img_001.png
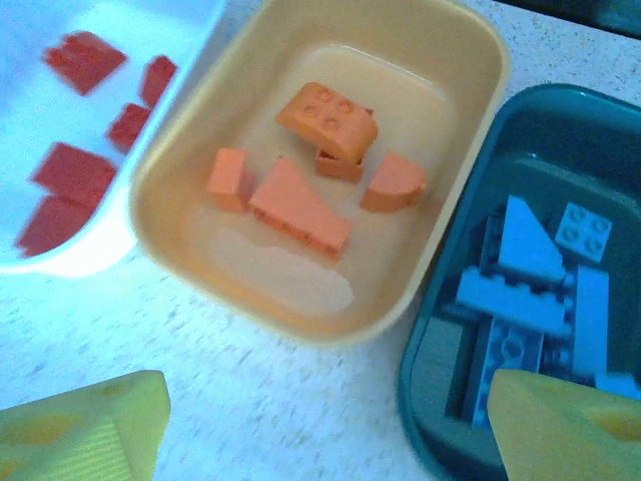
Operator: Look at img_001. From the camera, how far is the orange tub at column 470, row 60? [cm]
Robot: 26.8 cm.
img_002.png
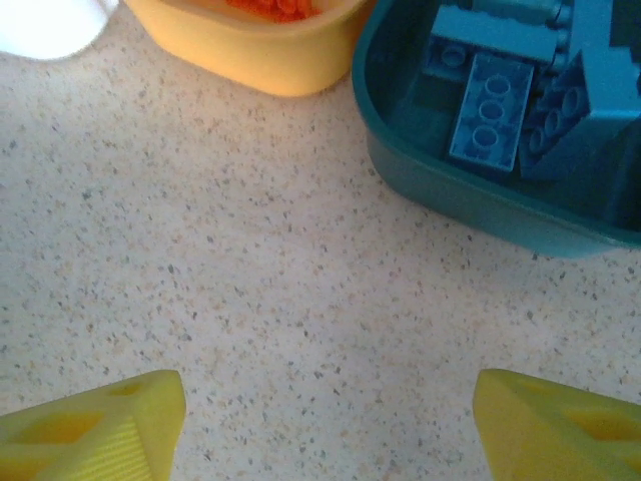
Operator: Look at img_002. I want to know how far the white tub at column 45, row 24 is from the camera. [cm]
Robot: 22.5 cm.
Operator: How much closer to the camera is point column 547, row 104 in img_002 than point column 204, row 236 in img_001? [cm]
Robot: 7.5 cm.
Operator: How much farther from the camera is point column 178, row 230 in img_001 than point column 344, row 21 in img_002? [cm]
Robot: 7.6 cm.
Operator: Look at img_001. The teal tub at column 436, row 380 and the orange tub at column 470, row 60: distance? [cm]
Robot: 21.5 cm.
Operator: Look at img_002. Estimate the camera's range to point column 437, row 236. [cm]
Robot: 21.1 cm.
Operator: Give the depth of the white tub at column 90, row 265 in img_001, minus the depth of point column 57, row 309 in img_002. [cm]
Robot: 3.2 cm.
